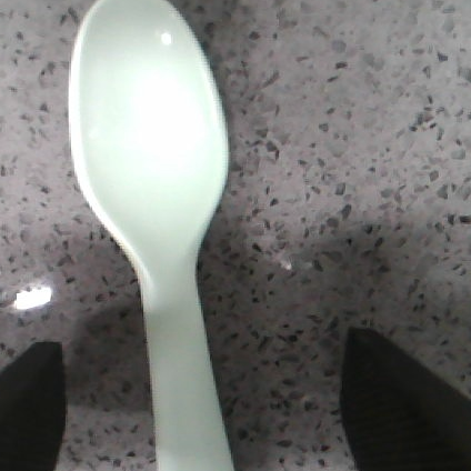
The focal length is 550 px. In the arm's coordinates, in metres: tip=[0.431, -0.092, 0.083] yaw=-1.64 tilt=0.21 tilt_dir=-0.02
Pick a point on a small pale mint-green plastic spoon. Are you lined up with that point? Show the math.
Small pale mint-green plastic spoon: at (152, 156)
Going straight down, the gripper lands at: (202, 370)
Offset right in the image ≈ -0.010 m
Offset up in the image ≈ 0.046 m
Image right, in the arm's axes = (cos(yaw), sin(yaw)) = (cos(-1.64), sin(-1.64)) = (-0.069, -0.998)
Image up, in the arm's axes = (-sin(yaw), cos(yaw)) = (0.998, -0.069)
Move = offset right * image right + offset up * image up = -0.010 * (-0.069, -0.998) + 0.046 * (0.998, -0.069) = (0.047, 0.007) m
Target = tip + move = (0.431, -0.092) + (0.047, 0.007) = (0.478, -0.085) m
Distance to move = sqrt(0.047^2 + 0.007^2) = 0.048 m
Lined up (within 0.02 m)? 0.048 >= 0.02, so no
